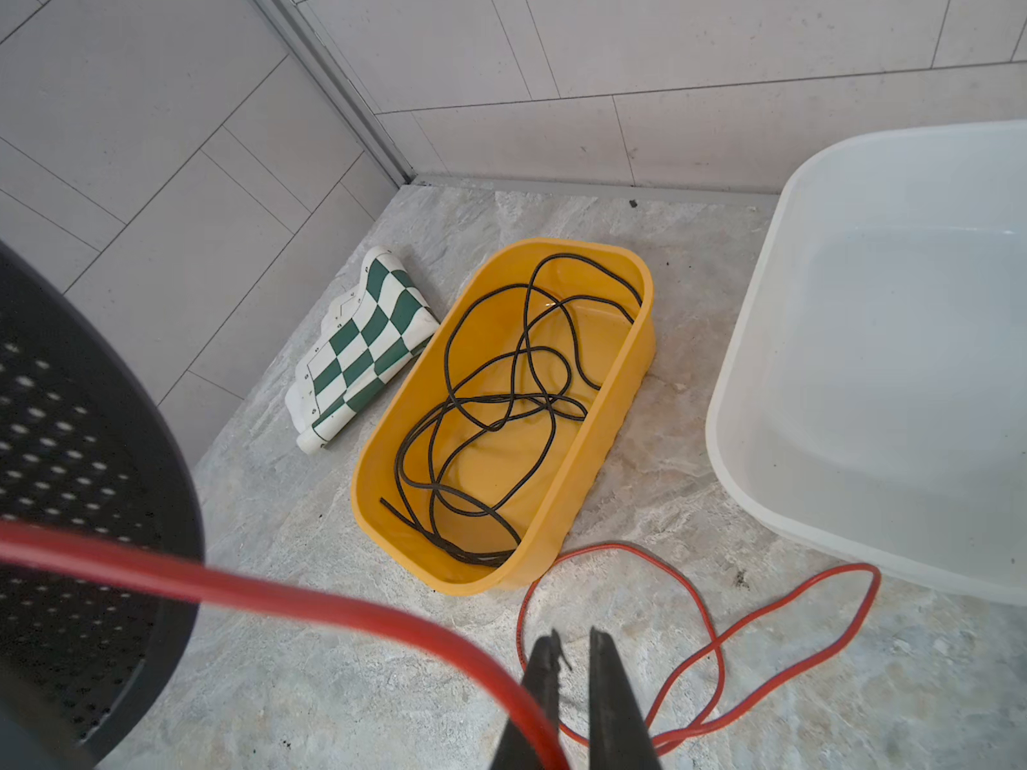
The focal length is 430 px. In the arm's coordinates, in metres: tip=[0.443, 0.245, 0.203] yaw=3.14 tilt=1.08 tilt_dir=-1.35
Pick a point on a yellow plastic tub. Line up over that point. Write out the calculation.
Yellow plastic tub: at (504, 465)
Going straight down, the gripper lands at: (569, 662)
Gap right in the picture ≈ -0.124 m
Gap up in the picture ≈ 0.145 m
Picture right, in the arm's axes = (cos(yaw), sin(yaw)) = (cos(3.14), sin(3.14)) = (-1.000, 0.002)
Picture up, in the arm's axes = (-sin(yaw), cos(yaw)) = (-0.002, -1.000)
Move = gap right × picture right + gap up × picture up = -0.124 × (-1.000, 0.002) + 0.145 × (-0.002, -1.000) = (0.124, -0.145) m
Goal = tip + move = (0.443, 0.245) + (0.124, -0.145) = (0.567, 0.100) m
Length of the move = √(0.124² + (-0.145)²) = 0.191 m
Lined up before moving (within 0.02 m)? 0.191 ≥ 0.02, so no
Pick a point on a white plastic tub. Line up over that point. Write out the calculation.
White plastic tub: at (939, 426)
Going straight down, the gripper lands at: (569, 662)
Gap right in the picture ≈ 0.156 m
Gap up in the picture ≈ 0.115 m
Picture right, in the arm's axes = (cos(yaw), sin(yaw)) = (cos(3.14), sin(3.14)) = (-1.000, 0.002)
Picture up, in the arm's axes = (-sin(yaw), cos(yaw)) = (-0.002, -1.000)
Move = gap right × picture right + gap up × picture up = 0.156 × (-1.000, 0.002) + 0.115 × (-0.002, -1.000) = (-0.156, -0.115) m
Goal = tip + move = (0.443, 0.245) + (-0.156, -0.115) = (0.287, 0.130) m
Length of the move = √((-0.156)² + (-0.115)²) = 0.194 m
Lined up before moving (within 0.02 m)? 0.194 ≥ 0.02, so no
